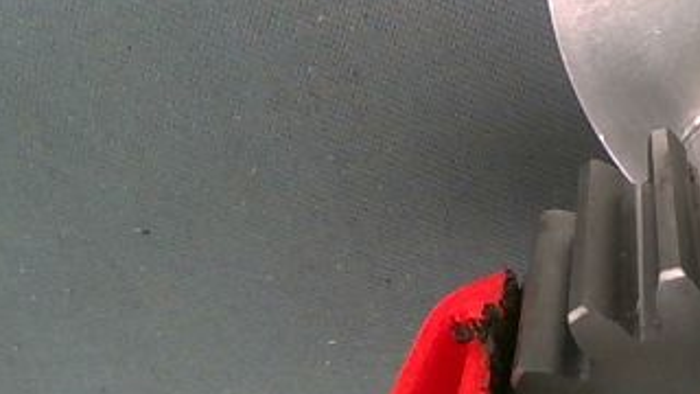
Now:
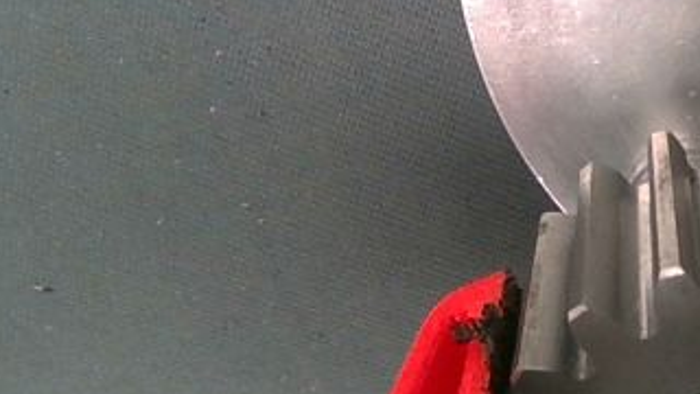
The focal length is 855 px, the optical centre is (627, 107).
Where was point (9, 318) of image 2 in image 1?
[107, 258]
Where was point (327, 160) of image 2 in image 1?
[408, 118]
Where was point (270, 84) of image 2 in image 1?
[363, 47]
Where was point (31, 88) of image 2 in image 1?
[151, 45]
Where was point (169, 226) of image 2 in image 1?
[261, 175]
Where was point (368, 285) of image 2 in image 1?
[435, 235]
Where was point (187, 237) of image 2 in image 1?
[275, 186]
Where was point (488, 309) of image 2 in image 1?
on the gripper
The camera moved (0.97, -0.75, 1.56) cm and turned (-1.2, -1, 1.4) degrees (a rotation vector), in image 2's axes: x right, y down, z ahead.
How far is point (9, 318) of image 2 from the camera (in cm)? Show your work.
In image 1: (107, 258)
Lens distortion: too large to triangulate
Estimated depth ≈ 12.8 cm
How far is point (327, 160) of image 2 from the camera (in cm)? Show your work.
In image 1: (408, 118)
Lens distortion: small
Without the rotation = (408, 118) rotated by (1.2, 1, -1.4) degrees = (424, 105)
Shift in x = 424 − 327 = 97 px
Pixels from centre = 424 − 627 = -203 px
Depth = (focal length × move right − pixels from centre × move ahead) ÷ shift = (855 × 0.97 − (-203) × 1.56) ÷ 97 = (829.35 − (-316.68)) ÷ 97 = 1146.03 ÷ 97 = 11.8 cm
